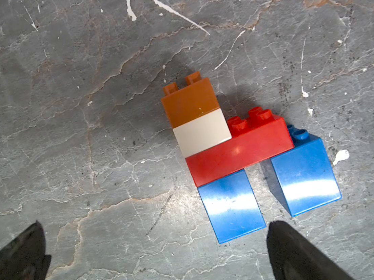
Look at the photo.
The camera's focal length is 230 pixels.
how much do we translate the arm in the plane perpendicular to the gripper's axis to target the brown brick at (188, 100)
Answer: 1.8 centimetres right, 3.2 centimetres up
how much do we translate the arm in the plane perpendicular to the gripper's axis to target the white brick at (203, 136)
Answer: 2.6 centimetres right, 1.3 centimetres up
how much do we translate the arm in the plane perpendicular to the gripper's axis to target the long red brick at (239, 152)
Answer: 4.8 centimetres right, 0.6 centimetres up
The brown brick at (188, 100): still ahead of the fingertips after they advance 3.2 centimetres in the direction they face?
Answer: yes
How far must I push the gripper forward so the fingertips line up with the blue leg at (231, 207)?
Answer: 3.9 centimetres
Along the gripper's pointing direction, would the long red brick at (239, 152) lie beyond a 7.2 centimetres advance?
Answer: no
